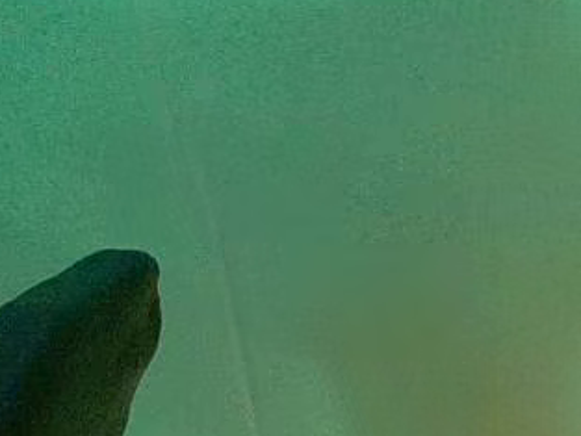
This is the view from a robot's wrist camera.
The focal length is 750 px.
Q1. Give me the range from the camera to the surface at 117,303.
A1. 90mm.

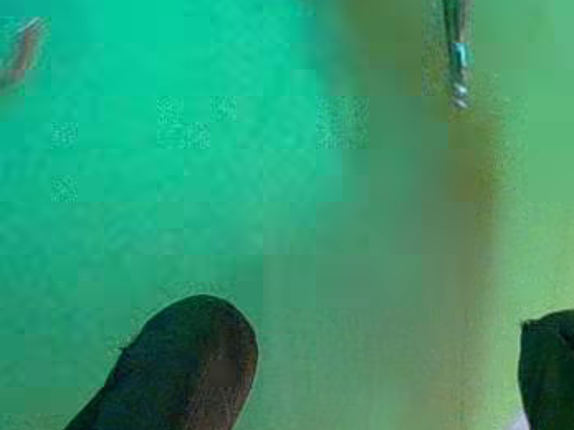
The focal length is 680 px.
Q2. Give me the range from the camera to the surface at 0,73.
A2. 139mm.

